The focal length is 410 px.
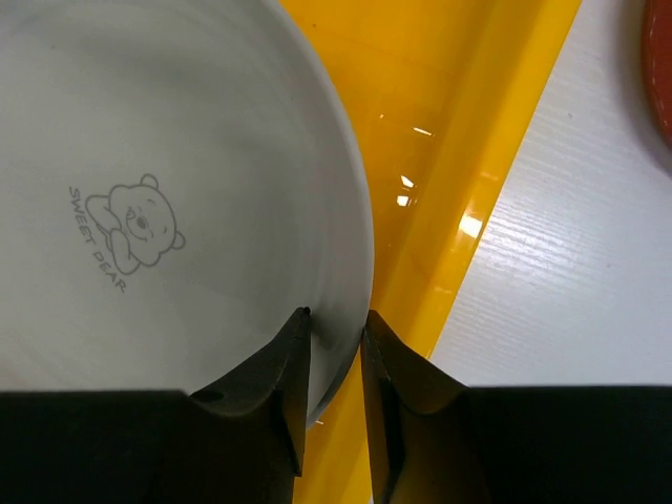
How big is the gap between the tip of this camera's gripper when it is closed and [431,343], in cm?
3.9

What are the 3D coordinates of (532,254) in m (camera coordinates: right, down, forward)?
(0.096, -0.001, 0.209)

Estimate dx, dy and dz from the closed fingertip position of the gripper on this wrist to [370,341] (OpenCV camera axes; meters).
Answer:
(0.010, 0.002, -0.033)

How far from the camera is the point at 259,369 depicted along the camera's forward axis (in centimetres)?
9.0

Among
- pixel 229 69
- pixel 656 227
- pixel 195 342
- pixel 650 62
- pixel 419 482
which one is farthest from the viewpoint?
pixel 656 227

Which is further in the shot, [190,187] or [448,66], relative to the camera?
[448,66]

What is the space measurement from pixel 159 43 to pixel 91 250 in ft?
0.263

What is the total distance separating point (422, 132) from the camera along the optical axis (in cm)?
19.8

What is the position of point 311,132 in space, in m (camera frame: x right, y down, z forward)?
(-0.011, -0.041, 0.135)

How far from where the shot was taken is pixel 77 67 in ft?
0.464

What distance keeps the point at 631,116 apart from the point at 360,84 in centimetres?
12.9

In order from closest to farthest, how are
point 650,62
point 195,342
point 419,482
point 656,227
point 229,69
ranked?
point 419,482, point 229,69, point 195,342, point 650,62, point 656,227

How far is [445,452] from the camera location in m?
0.050

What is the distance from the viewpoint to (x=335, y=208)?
0.140 m

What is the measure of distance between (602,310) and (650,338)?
0.032 m

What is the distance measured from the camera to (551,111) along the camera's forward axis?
0.194 metres

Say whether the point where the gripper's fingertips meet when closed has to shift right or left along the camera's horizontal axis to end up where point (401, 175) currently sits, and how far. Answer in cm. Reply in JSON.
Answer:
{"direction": "right", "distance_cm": 3.1}

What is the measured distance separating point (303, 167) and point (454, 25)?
0.110m

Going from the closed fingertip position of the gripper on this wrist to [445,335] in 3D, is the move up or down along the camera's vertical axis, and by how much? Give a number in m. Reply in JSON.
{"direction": "down", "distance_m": 0.020}

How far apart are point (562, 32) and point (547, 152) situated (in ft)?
0.242

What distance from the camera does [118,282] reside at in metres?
0.159

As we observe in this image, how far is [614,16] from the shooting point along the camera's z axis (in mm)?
185

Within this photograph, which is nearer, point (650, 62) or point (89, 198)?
point (89, 198)

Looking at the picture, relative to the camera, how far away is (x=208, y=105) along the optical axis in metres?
0.139

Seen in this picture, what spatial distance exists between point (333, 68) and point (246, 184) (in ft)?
0.277

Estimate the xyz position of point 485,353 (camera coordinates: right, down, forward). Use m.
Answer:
(0.076, 0.052, 0.222)

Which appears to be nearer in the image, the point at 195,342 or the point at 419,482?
the point at 419,482
